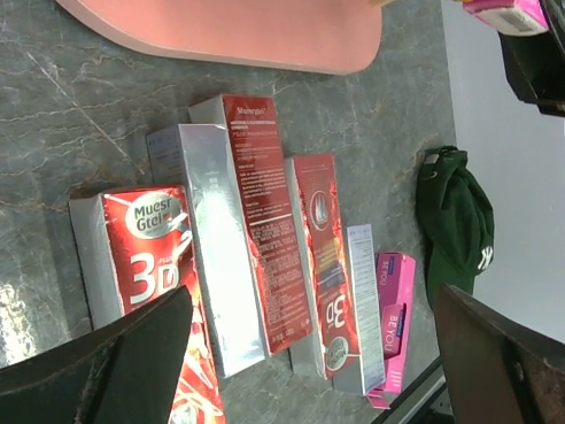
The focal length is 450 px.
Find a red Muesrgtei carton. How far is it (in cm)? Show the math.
Pixel: (324, 353)
Endpoints: (303, 156), (327, 377)
Apparent span = √((327 − 303)² + (377 − 156)²) = 222 px
Actual span ≈ 19.1 cm
Depth = focal length × actual span / apparent span = 450 × 19.1 / 222 = 38.7 cm
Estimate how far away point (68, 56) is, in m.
0.268
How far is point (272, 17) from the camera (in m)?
0.372
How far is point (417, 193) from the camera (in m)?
0.637
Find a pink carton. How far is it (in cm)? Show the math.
Pixel: (395, 267)
Endpoints: (386, 409), (397, 251)
Apparent span = √((397 − 386)² + (409 − 251)²) = 158 px
Actual span ≈ 18.0 cm
Depth = focal length × actual span / apparent span = 450 × 18.0 / 158 = 51.3 cm
